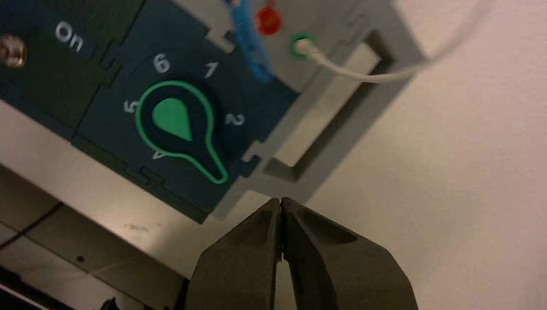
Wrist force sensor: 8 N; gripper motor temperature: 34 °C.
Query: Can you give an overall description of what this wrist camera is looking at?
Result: The camera looks down at a tilted panel made of interlocking dark and grey pieces, with a numbered dial, a red round part and a white cable plugged in at a green ring. The panel rests on a plain pale surface, and dark gripper fingers reach in from the bottom edge. A tiled floor shows in the lower left corner.
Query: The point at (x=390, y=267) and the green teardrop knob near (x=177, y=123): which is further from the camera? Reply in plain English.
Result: Measured from the camera, the farther of the point at (x=390, y=267) and the green teardrop knob near (x=177, y=123) is the green teardrop knob near (x=177, y=123).
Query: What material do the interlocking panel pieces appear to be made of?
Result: Plastic
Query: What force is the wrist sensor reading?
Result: The wrist force sensor reads 8 N.
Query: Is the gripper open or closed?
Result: The gripper looks closed, with its fingers nearly touching at the tips.
